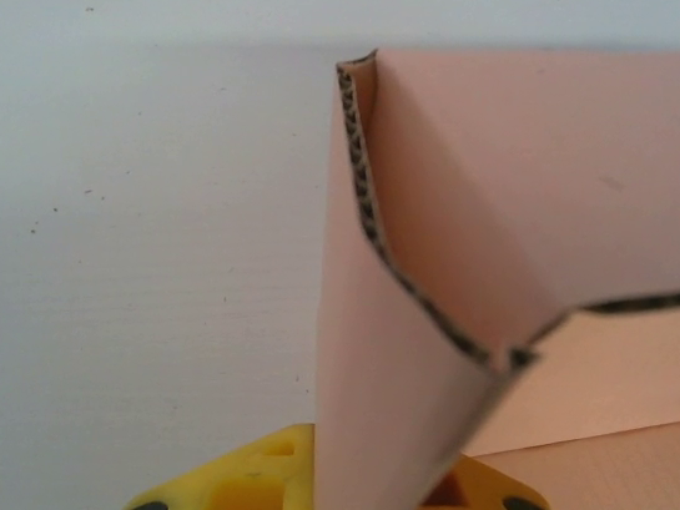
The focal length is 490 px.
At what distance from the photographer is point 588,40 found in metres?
0.184

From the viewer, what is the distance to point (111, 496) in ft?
0.389

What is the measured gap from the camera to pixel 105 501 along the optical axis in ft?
0.387

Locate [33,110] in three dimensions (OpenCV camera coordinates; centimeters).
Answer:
(-9.4, -4.4, 14.5)

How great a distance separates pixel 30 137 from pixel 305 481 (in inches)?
5.30

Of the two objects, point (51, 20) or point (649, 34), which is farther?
point (649, 34)

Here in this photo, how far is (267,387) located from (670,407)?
9.0cm

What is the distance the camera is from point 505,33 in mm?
180

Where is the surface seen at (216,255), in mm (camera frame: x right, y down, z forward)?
(-36, 0, 141)

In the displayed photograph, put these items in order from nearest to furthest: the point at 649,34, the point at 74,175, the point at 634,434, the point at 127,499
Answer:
the point at 634,434, the point at 127,499, the point at 74,175, the point at 649,34

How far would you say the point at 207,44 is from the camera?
0.528 feet

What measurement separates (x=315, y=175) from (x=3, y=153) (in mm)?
93

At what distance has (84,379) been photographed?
0.126m

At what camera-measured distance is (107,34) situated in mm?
157

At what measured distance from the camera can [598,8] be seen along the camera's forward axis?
0.190 meters

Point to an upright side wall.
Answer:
(391, 378)

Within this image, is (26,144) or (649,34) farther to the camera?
(649,34)
